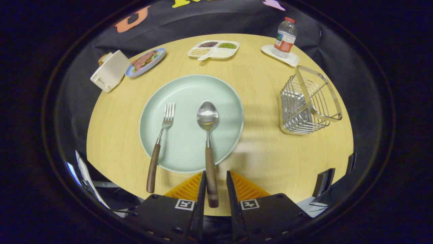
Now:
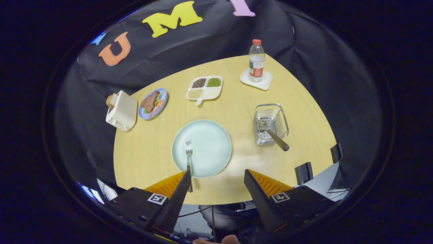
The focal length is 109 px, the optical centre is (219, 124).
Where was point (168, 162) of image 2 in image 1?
[135, 135]
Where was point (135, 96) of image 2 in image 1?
[132, 58]
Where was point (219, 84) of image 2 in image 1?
[233, 47]
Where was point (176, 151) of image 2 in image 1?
[147, 117]
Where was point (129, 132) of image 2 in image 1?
[110, 93]
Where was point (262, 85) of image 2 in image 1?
[288, 62]
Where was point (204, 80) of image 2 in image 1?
[215, 42]
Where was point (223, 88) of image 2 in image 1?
[238, 52]
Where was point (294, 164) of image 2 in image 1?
[318, 169]
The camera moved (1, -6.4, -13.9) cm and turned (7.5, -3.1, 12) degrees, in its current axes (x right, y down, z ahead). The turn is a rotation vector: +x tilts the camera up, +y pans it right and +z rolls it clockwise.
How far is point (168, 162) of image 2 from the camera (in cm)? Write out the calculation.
Match in image 1: (135, 135)
Lens distortion: too large to triangulate
Depth by eye ≈ 33.5 cm
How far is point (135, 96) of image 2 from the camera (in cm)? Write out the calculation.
Match in image 1: (132, 58)
Lens distortion: too large to triangulate
Depth by eye ≈ 60.8 cm
